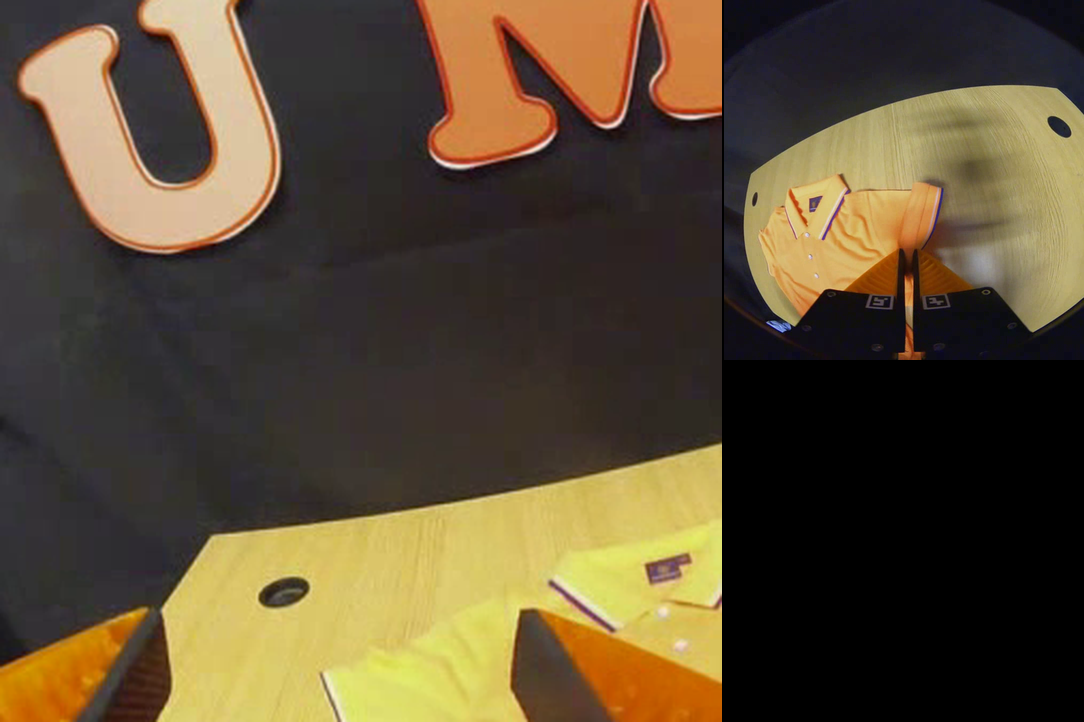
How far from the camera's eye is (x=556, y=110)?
590 mm

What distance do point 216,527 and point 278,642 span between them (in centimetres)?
30.6

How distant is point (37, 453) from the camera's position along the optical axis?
2.618 ft

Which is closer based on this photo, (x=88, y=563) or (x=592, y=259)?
(x=592, y=259)

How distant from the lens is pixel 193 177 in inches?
27.17

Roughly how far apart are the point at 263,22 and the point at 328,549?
0.65m

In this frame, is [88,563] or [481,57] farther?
[88,563]

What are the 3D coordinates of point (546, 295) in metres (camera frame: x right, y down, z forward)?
(0.191, -0.075, 0.682)

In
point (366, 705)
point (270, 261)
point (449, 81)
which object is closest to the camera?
point (366, 705)

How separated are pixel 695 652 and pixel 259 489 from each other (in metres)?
0.57

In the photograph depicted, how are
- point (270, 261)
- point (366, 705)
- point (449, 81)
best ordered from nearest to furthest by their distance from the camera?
point (366, 705), point (449, 81), point (270, 261)

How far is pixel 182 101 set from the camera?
2.144 ft

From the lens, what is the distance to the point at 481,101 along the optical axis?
597 millimetres

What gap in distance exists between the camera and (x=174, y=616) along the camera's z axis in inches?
26.91

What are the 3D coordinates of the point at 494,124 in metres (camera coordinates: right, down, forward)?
(0.129, -0.253, 0.606)

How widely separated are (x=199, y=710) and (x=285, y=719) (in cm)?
8.6

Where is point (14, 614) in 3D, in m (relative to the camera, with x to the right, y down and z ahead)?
(-0.460, 0.394, 0.777)

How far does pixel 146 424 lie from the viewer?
0.82 m

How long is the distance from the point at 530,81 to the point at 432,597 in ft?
1.84

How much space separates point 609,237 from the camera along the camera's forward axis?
2.091ft

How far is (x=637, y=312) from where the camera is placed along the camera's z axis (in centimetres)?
66.6

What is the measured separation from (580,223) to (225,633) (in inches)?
23.09

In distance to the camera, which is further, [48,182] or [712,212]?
[48,182]
